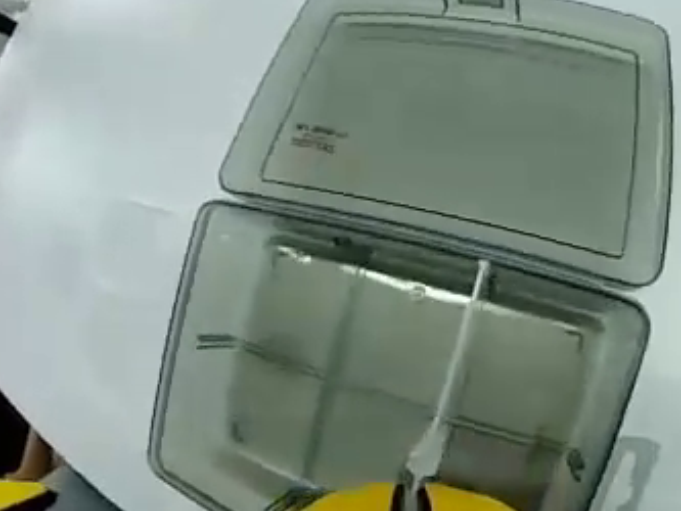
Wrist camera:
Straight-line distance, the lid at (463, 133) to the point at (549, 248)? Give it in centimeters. 5.5
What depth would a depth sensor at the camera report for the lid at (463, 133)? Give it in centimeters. 15.3
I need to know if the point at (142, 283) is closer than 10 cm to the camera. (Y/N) N
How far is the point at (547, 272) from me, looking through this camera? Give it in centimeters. 11.9
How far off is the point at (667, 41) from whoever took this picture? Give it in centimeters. 12.0
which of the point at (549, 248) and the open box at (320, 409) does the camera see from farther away open box at (320, 409)
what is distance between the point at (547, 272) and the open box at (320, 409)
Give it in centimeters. 11.1
